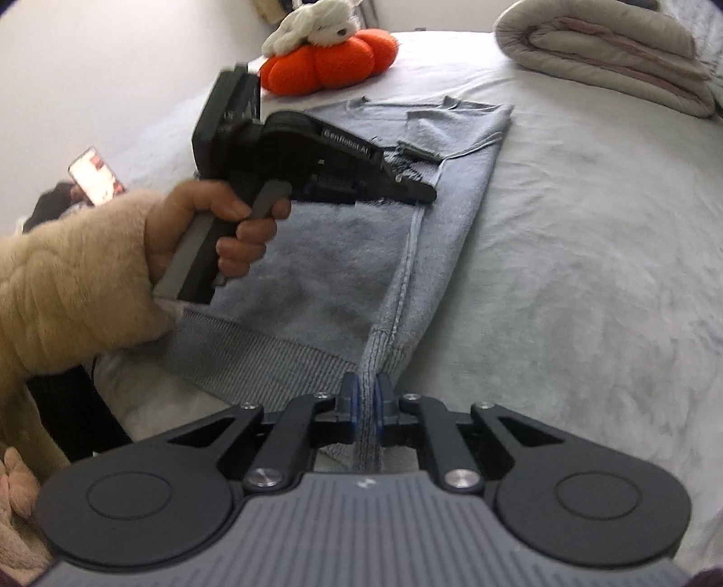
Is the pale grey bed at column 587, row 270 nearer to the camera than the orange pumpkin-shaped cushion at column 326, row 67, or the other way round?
the pale grey bed
